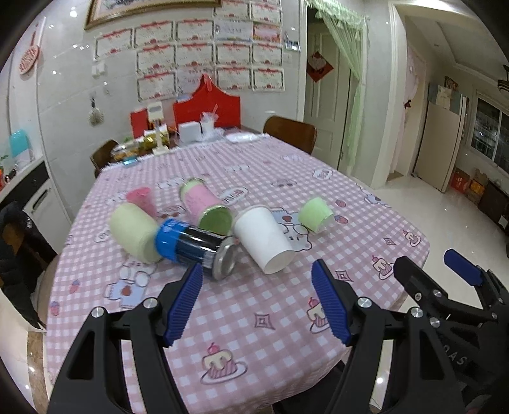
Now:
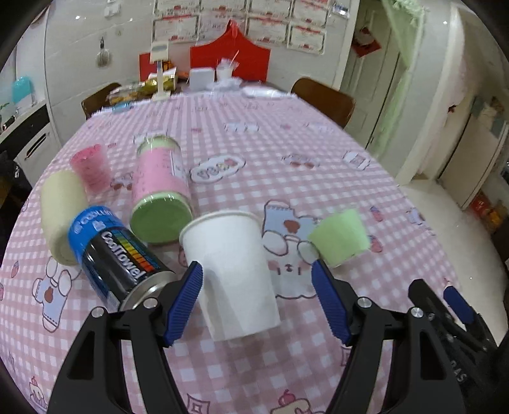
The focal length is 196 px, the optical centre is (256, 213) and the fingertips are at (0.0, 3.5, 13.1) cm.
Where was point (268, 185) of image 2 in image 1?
[267, 200]
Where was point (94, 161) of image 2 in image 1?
[148, 198]
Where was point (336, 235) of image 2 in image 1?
[311, 212]
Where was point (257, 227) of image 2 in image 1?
[271, 213]
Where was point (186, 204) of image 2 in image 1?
[229, 210]
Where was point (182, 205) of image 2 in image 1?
[227, 211]
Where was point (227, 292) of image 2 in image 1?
[264, 248]
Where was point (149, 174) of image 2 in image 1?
[203, 198]
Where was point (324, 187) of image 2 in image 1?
[303, 195]
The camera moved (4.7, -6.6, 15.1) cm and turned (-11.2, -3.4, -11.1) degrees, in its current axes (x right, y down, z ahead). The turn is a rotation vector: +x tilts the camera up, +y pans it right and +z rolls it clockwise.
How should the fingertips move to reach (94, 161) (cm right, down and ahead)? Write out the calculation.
Same point in image 1: (148, 198)
Lens distortion: too large to triangulate
Estimated depth ≈ 19.9 cm
Right of the camera ≈ -22.8 cm
Down from the camera ≈ -7.2 cm
Offset = (right, down, depth) − fingertips = (-22.8, -7.2, 19.9) − (0.0, 3.5, 13.1) = (-22.8, -10.7, 6.8) cm
Would closing now pinch that exact spot? no
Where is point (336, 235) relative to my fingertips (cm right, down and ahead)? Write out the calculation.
Same point in image 1: (311, 212)
Lens distortion: small
Corrected for the turn = (311, 212) rotated by (11.2, 3.4, 11.1) degrees = (328, 185)
Disparity in y = 185 − 235 = -50 px
Pixels from centre = 185 − 213 = -28 px
Depth = (focal length × move down − pixels from centre × move ahead) / disparity = (196 × (-6.6) − (-28) × 15.1) / (-50) = (-1293.6 − (-422.8)) / (-50) = -870.8 / (-50) = 17.4 cm
Right of the camera ≈ 7.5 cm
Down from the camera ≈ 2.1 cm
Offset = (right, down, depth) − fingertips = (7.5, 2.1, 17.4) − (0.0, 3.5, 13.1) = (7.5, -1.4, 4.3) cm
Would closing now pinch that exact spot? no
